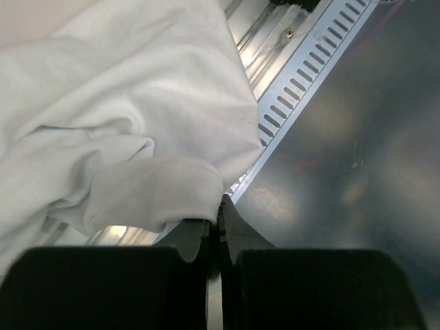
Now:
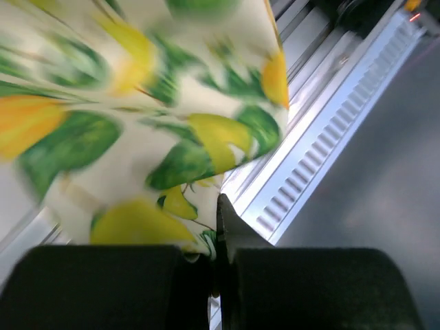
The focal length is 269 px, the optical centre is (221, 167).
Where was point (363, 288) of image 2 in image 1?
on the gripper
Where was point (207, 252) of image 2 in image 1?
on the gripper
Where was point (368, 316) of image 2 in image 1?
on the gripper
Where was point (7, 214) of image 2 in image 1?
out of view
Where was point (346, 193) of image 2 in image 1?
[302, 164]
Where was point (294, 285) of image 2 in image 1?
on the gripper
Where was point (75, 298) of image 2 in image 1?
on the gripper
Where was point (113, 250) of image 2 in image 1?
on the gripper
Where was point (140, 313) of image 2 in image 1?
on the gripper
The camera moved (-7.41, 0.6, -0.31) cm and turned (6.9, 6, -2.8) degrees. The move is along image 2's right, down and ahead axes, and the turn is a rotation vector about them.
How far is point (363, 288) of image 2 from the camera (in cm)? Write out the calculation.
Same point in image 1: it moves with the camera, so can't triangulate
Depth by eye ≈ 3.1 cm
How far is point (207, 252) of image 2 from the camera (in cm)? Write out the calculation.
Same point in image 1: it moves with the camera, so can't triangulate
Depth by eye ≈ 7.6 cm
